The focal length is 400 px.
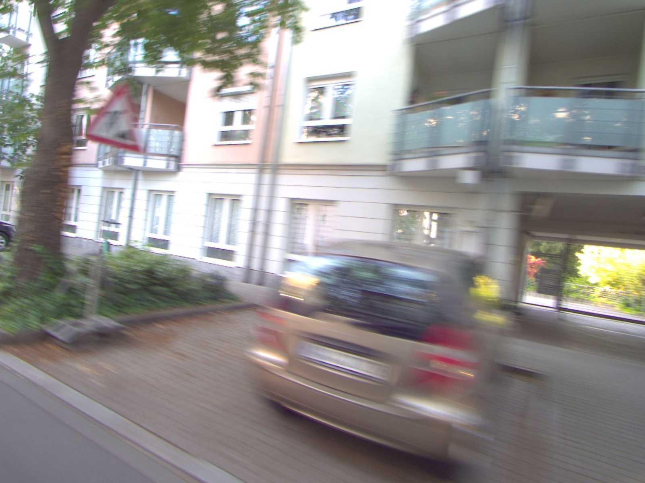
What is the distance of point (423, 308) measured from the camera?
2620 millimetres

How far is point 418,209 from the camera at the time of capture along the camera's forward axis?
8896 millimetres

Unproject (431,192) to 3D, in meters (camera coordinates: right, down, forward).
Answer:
(2.30, -0.99, 8.61)

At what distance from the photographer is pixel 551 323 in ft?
38.1

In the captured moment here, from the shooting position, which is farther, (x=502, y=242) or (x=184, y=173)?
(x=184, y=173)

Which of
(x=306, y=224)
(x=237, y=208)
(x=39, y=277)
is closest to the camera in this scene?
(x=39, y=277)

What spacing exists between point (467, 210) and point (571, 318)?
9070 millimetres

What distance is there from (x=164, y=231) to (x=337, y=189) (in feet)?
21.7

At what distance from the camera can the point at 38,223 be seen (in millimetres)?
4790

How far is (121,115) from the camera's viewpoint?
4.48 m

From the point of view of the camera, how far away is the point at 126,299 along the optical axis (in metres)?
5.81

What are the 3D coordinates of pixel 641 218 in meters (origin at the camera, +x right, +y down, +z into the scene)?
(7.59, -0.52, 9.93)

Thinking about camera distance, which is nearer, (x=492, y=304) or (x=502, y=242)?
(x=492, y=304)

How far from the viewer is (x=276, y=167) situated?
418 inches

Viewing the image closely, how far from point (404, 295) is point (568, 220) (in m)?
11.1

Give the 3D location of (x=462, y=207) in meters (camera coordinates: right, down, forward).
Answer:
(2.84, -0.67, 8.30)

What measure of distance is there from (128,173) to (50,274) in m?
9.95

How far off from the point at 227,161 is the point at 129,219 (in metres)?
4.63

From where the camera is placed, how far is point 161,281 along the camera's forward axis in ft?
21.9

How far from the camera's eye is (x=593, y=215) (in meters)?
10.2

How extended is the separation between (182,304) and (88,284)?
1663 millimetres

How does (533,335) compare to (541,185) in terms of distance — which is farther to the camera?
(533,335)

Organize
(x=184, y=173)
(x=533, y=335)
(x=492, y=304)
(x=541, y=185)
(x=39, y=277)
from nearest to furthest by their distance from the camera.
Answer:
(x=492, y=304) → (x=39, y=277) → (x=541, y=185) → (x=533, y=335) → (x=184, y=173)
